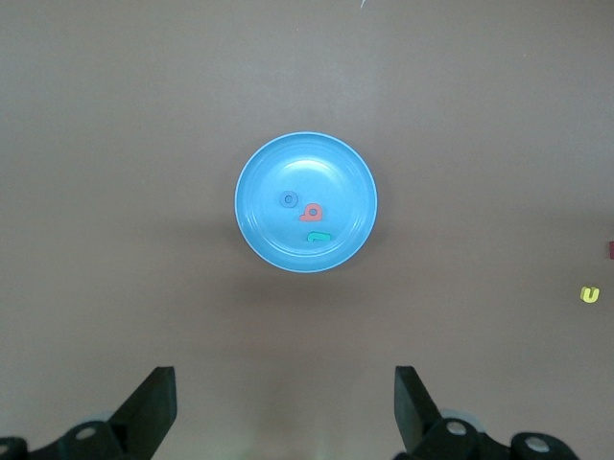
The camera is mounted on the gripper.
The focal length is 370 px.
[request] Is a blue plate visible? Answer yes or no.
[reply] yes
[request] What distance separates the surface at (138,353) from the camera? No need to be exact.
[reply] around 59 cm
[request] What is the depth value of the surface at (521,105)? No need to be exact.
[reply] around 52 cm
